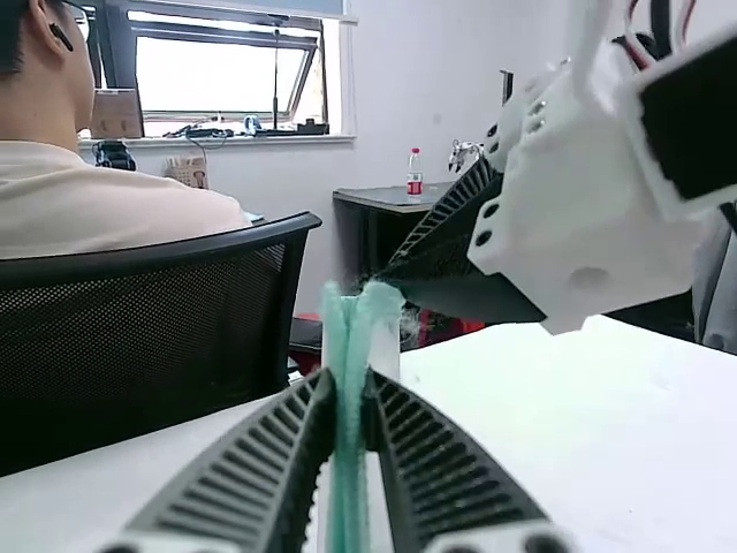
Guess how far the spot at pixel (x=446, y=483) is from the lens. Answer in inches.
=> 3.4 inches
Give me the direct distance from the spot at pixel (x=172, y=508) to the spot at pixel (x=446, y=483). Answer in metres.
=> 0.044 metres
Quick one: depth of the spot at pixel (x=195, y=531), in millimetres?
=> 78 millimetres
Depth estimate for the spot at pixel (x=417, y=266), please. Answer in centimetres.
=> 16.7 centimetres
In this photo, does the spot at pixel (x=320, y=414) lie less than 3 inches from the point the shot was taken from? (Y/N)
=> N
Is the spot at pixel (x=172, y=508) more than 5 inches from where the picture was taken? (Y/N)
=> N
